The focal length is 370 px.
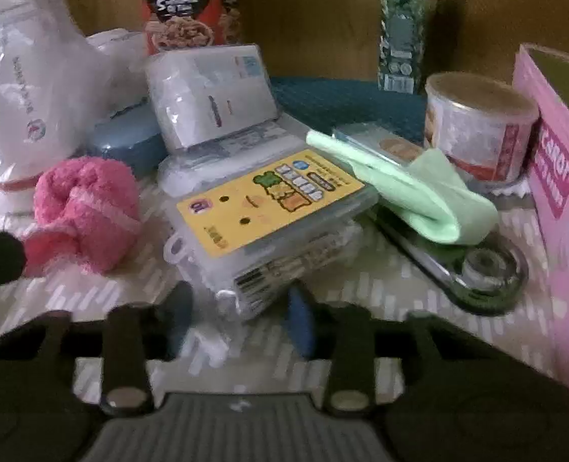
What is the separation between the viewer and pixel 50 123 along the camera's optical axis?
19.5cm

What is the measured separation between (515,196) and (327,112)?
0.563 ft

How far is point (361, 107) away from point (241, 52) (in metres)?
0.131

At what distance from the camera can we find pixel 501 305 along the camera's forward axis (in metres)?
0.146

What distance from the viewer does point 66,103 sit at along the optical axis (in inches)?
7.99

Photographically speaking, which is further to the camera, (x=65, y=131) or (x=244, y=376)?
(x=65, y=131)

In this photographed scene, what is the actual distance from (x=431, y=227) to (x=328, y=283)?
5.2 cm

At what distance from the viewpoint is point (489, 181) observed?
21.8 centimetres

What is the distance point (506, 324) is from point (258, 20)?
1.335ft

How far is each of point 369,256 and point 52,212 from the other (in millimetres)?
152

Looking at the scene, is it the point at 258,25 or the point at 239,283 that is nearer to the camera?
the point at 239,283

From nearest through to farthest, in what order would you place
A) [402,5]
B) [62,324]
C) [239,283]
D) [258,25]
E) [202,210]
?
[62,324]
[239,283]
[202,210]
[402,5]
[258,25]

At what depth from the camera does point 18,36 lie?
15.4cm

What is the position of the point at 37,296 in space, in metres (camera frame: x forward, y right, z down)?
(0.159, -0.123, 0.036)

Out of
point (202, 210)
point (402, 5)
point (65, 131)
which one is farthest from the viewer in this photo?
point (402, 5)

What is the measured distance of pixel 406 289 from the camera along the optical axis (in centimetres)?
16.4

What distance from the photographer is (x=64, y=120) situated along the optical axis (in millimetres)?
205

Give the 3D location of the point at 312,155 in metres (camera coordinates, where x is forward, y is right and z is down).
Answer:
(0.182, 0.014, -0.037)

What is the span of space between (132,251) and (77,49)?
139mm

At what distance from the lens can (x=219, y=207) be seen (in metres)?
0.158

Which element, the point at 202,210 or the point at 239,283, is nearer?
the point at 239,283

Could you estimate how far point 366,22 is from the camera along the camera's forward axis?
37.8 centimetres

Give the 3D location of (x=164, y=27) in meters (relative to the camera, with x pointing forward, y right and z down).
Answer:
(0.314, -0.113, -0.198)
